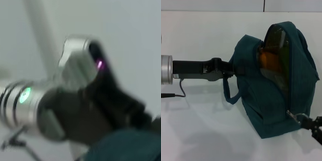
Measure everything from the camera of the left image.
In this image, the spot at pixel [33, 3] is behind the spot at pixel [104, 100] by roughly 904 millimetres.
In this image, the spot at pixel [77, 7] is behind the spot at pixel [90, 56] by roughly 646 millimetres.
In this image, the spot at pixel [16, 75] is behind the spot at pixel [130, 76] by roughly 388 millimetres.
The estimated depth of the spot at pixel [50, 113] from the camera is 463 millimetres.
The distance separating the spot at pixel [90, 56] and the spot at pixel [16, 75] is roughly 930 millimetres.
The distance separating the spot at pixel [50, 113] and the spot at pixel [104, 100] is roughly 60 millimetres.
